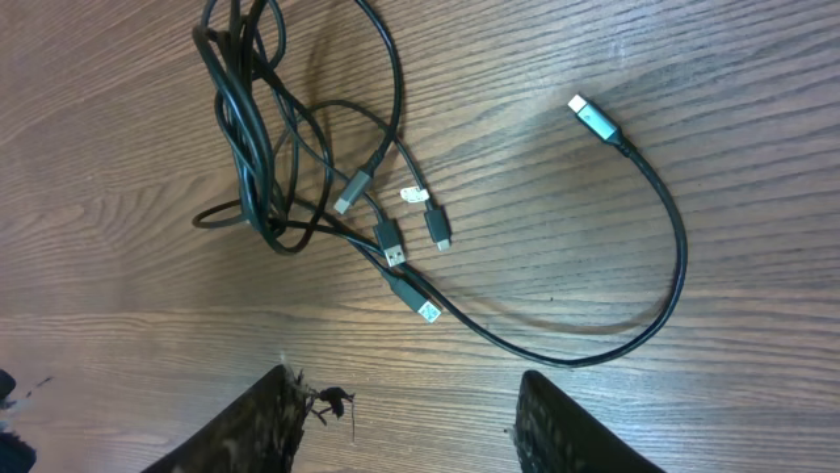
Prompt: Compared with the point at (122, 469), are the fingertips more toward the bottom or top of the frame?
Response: Top.

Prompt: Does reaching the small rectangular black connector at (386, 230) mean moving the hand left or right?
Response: Left.

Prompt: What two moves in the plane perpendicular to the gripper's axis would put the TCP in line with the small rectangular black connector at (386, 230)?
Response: 22mm left and 48mm down.

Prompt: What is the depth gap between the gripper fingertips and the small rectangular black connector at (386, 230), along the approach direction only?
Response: 194mm.

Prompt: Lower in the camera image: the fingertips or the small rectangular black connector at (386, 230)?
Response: The fingertips.

